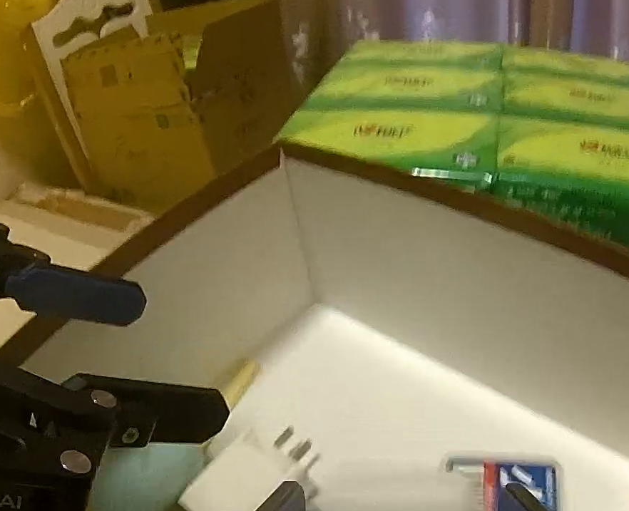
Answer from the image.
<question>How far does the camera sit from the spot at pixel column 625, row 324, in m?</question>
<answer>0.182 meters.</answer>
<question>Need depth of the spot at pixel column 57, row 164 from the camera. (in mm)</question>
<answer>1253 millimeters.</answer>
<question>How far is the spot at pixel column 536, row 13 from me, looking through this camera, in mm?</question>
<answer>1028 millimeters.</answer>
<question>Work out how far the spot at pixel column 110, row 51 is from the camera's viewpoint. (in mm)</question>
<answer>917 millimeters.</answer>
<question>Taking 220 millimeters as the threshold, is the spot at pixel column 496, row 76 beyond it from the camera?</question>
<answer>Yes.</answer>
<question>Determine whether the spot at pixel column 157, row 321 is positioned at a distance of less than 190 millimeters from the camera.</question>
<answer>No.</answer>
